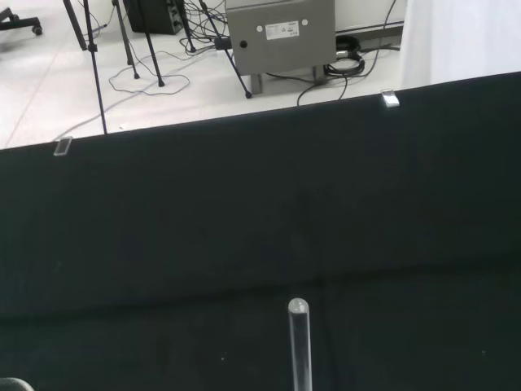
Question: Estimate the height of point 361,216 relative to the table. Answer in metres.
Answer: 0.000 meters

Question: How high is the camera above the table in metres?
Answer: 0.404 meters

